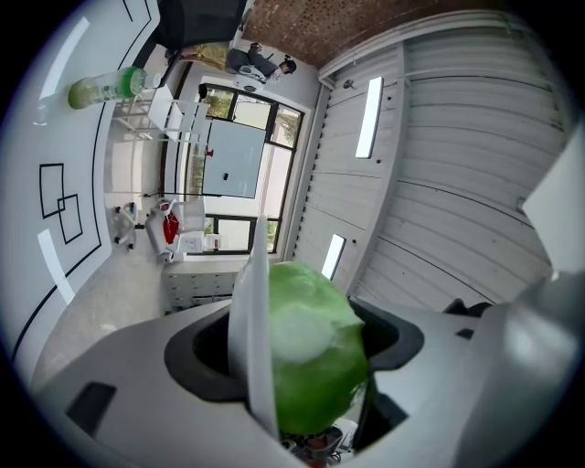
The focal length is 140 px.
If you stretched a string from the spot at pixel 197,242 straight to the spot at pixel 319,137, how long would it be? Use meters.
3.10

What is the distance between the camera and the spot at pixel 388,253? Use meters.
1.44

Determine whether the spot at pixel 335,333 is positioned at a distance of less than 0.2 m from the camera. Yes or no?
Yes

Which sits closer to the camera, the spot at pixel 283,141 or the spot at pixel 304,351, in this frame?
spot at pixel 304,351

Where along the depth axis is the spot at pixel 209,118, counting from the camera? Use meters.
1.45

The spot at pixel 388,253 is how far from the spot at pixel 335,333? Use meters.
1.74

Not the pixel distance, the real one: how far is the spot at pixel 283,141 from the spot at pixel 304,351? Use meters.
3.36

